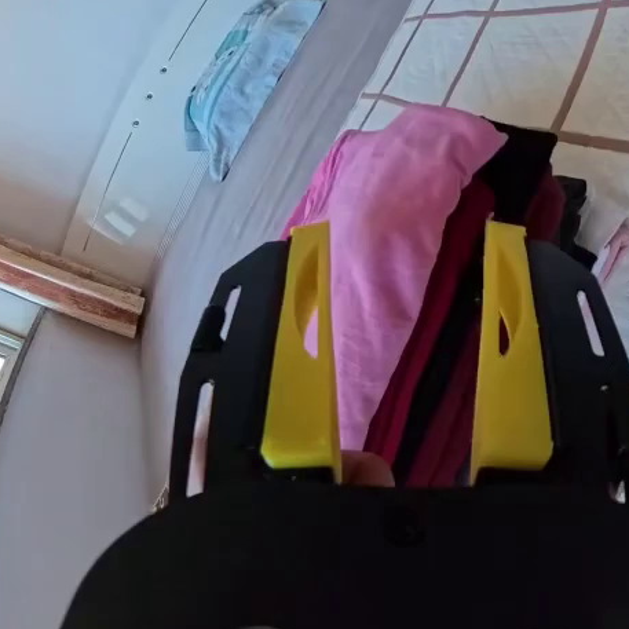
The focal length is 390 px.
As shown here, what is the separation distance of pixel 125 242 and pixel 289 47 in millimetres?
1248

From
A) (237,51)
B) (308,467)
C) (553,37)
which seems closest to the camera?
(308,467)

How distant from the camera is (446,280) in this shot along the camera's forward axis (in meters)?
0.189

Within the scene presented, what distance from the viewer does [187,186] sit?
180.6cm

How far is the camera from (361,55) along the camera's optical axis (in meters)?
0.734

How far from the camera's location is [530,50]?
1.104 feet

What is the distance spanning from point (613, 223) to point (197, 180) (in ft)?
5.995

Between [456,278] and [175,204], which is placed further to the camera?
[175,204]

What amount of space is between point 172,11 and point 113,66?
0.389 m

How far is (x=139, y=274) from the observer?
195.8cm

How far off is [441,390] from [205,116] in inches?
60.57

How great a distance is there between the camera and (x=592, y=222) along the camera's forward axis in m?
0.231

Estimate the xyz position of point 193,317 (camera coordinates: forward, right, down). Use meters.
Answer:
(1.166, -0.367, 0.017)

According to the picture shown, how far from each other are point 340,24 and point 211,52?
0.938m

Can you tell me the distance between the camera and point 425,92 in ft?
1.630

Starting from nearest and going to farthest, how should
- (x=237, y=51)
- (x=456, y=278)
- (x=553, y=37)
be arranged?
(x=456, y=278) → (x=553, y=37) → (x=237, y=51)

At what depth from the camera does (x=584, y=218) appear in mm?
235

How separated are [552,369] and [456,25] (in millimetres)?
638

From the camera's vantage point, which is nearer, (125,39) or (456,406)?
(456,406)

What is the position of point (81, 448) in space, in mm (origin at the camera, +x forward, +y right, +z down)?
(1174, -783, 470)

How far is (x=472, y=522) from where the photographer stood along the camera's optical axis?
0.051 metres

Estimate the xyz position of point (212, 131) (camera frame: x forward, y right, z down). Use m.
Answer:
(1.395, -0.426, -0.695)

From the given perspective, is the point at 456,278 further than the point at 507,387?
Yes
